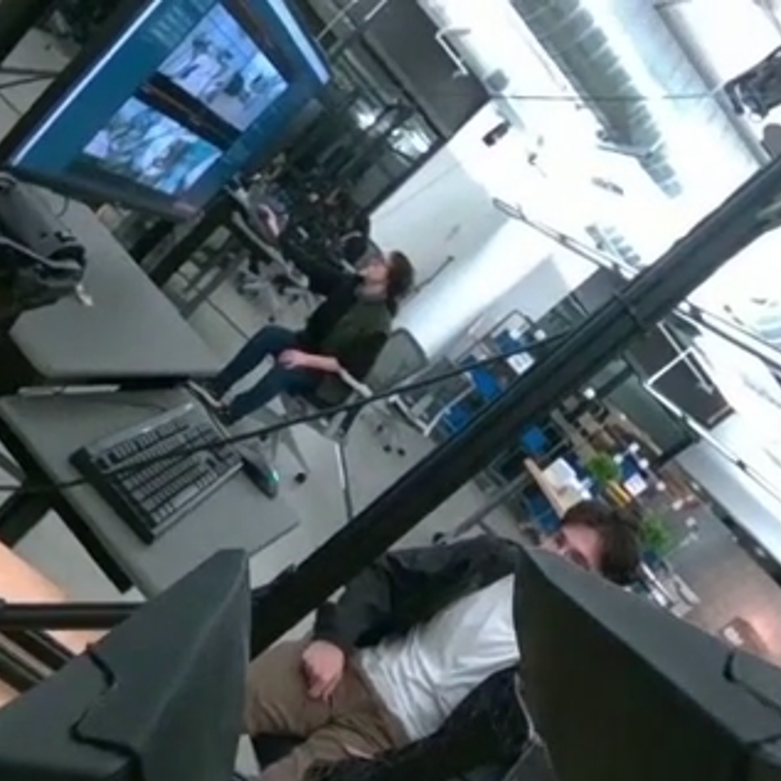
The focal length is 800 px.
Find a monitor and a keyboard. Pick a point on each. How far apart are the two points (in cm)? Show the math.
Monitor: pixel (176, 99), depth: about 114.9 cm
Keyboard: pixel (166, 464), depth: about 119.9 cm
Gap across the image: about 52.8 cm
Depth gap = 119.9 - 114.9 = 5.0 cm
Distance = sqrt(gap across the image^2 + depth gap^2) = sqrt(52.8^2 + 5.0^2) = 53.0 cm
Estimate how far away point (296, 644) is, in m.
1.868
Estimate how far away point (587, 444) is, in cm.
520.8
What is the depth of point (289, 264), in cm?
405.7
